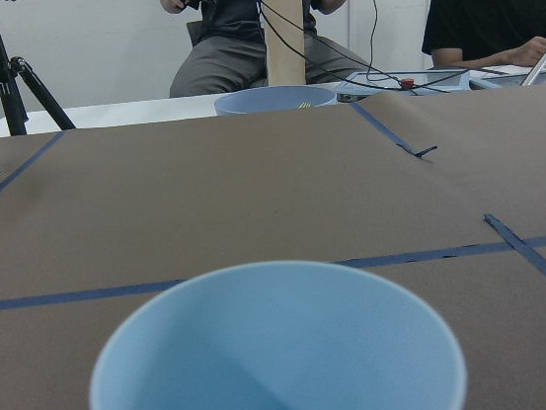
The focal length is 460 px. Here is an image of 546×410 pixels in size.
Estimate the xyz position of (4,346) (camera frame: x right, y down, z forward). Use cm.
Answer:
(-14.1, 7.4, 23.8)

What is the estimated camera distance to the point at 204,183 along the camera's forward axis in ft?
1.376

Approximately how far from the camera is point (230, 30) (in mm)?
1495

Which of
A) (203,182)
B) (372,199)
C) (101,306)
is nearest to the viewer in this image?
(101,306)

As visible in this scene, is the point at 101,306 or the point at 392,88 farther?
the point at 392,88

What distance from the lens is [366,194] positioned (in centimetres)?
37.2

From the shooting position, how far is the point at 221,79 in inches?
53.56

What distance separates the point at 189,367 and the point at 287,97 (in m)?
0.703

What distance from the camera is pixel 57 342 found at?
0.239m

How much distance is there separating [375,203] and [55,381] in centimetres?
24.7

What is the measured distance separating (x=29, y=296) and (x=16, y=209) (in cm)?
15.1

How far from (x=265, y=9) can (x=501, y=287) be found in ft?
3.377

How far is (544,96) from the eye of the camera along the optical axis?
1.977ft

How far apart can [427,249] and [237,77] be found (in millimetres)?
1233

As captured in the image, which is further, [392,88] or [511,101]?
[392,88]

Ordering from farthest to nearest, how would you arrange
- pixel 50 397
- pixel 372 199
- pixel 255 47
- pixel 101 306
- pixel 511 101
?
1. pixel 255 47
2. pixel 511 101
3. pixel 372 199
4. pixel 101 306
5. pixel 50 397

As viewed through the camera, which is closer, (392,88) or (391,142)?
(391,142)

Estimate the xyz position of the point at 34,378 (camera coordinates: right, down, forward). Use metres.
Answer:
(-0.113, 0.083, 0.216)

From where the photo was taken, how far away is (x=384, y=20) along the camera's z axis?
2411 mm

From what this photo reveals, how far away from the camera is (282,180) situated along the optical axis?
413 millimetres

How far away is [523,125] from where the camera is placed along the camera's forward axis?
1.642 ft

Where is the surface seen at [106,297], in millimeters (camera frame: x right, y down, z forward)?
(-99, 55, 271)

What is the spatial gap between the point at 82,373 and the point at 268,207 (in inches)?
7.35
